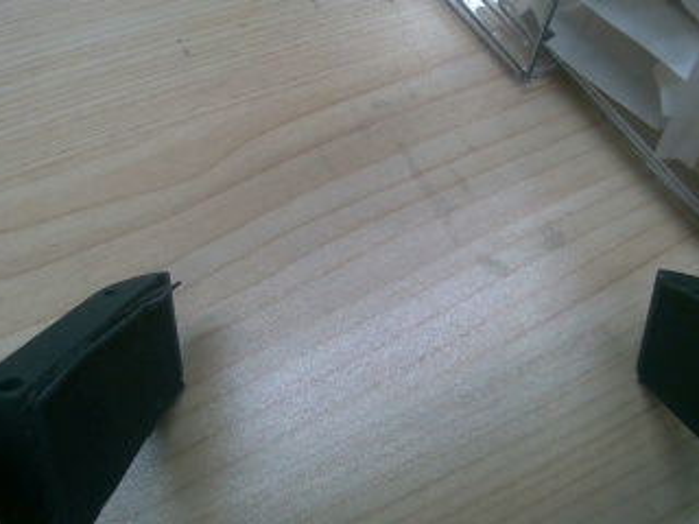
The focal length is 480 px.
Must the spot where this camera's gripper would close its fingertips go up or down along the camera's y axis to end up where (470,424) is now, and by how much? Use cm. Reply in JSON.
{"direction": "down", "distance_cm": 2.6}

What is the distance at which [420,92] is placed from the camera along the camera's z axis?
132 millimetres

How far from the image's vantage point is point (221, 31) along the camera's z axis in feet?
0.47

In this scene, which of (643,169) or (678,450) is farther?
(643,169)

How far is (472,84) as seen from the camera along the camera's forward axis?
0.438 feet

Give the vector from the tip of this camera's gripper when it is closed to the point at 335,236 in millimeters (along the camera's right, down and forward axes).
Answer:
(-15, -14, 1)

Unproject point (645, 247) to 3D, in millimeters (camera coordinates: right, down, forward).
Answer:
(71, -3, 112)

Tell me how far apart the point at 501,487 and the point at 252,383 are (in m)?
0.05

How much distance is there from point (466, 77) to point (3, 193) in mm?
126

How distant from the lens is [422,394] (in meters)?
0.10

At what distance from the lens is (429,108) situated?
130 mm

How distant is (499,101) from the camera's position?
0.13 metres

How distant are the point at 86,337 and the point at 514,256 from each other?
0.293 ft

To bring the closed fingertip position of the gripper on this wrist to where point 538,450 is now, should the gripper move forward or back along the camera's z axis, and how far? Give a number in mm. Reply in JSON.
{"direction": "back", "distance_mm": 20}

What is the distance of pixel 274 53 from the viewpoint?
0.14m

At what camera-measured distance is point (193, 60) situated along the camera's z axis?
0.14 metres

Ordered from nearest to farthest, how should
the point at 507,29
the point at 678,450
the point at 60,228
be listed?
the point at 678,450
the point at 60,228
the point at 507,29

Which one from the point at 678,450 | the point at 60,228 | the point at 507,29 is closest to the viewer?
the point at 678,450

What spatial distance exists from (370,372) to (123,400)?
5.0 centimetres

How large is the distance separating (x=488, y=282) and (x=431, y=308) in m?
0.01

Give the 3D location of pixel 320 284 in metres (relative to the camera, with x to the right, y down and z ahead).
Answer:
(-0.007, 0.005, 0.109)

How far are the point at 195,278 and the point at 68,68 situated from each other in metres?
0.08

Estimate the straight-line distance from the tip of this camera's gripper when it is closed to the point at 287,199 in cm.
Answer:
3.6

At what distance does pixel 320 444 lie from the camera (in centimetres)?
9.5

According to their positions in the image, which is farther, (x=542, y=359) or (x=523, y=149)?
(x=523, y=149)

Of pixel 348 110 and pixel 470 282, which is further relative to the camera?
pixel 348 110

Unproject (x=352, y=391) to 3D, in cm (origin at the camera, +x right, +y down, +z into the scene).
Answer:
(0.1, 2.7, 9.9)
